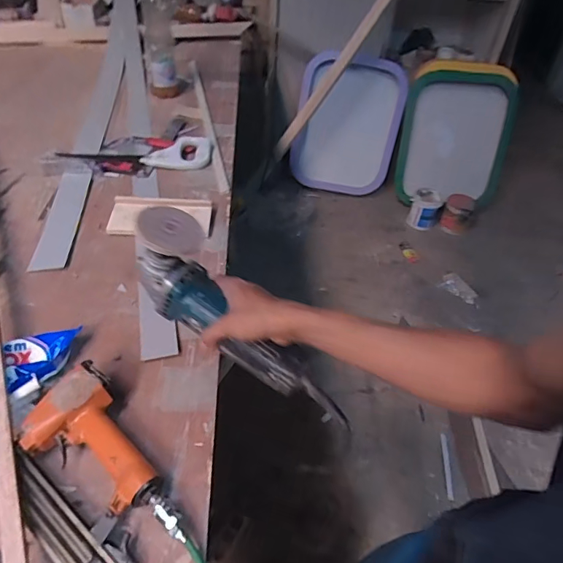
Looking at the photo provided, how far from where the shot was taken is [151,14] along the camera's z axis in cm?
129.1

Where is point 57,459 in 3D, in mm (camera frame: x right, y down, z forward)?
(-278, 222, 546)

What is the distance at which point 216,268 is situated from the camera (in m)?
0.830

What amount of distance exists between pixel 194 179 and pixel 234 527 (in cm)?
96.1

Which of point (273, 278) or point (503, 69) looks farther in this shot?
point (503, 69)

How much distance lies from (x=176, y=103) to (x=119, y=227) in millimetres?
655

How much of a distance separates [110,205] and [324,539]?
1.107 metres

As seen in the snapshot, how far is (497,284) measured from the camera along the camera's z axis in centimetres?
207.8

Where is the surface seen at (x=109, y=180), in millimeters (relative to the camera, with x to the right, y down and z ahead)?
(-387, -227, 988)

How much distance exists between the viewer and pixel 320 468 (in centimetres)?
142.5

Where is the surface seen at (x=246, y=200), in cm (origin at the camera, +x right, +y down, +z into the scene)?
(-17.8, -40.9, 220.9)

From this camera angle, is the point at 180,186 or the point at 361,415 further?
the point at 361,415

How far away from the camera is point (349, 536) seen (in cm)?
131.4

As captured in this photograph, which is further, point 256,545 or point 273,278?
point 273,278

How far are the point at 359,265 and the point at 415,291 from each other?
28.4 centimetres

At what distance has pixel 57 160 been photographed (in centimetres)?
100.1

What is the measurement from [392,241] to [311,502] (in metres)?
1.319

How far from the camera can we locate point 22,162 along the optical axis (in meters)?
1.022

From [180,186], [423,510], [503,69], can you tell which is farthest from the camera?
[503,69]

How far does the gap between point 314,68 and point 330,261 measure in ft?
3.378

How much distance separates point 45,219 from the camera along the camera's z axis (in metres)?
0.893

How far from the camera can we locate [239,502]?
4.288 feet

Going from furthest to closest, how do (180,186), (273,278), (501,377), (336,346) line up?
(273,278), (180,186), (336,346), (501,377)
